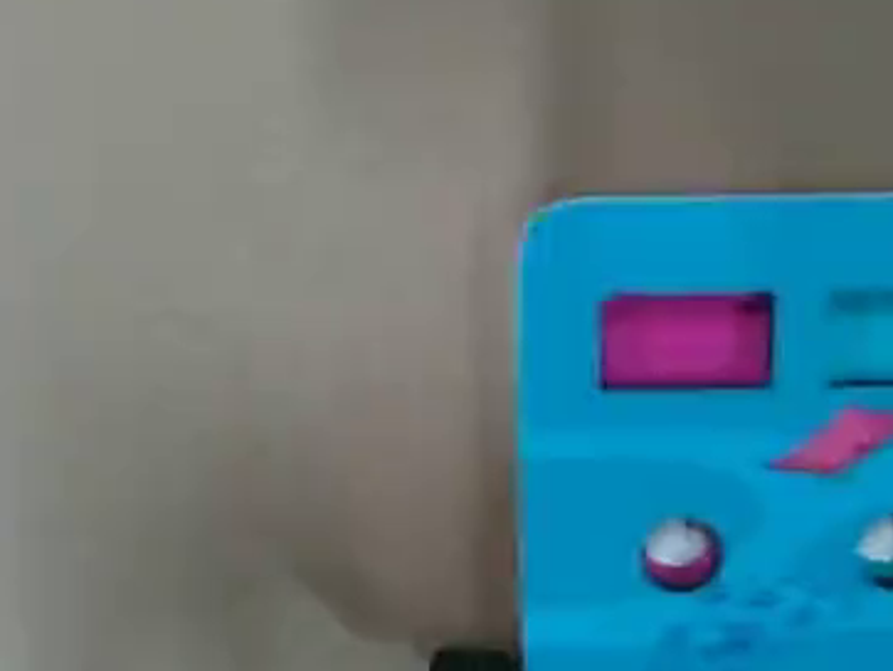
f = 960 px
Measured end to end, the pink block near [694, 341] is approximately 0.024 m.
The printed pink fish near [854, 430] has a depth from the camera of 0.136 m.
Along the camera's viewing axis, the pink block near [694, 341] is 0.135 m out.
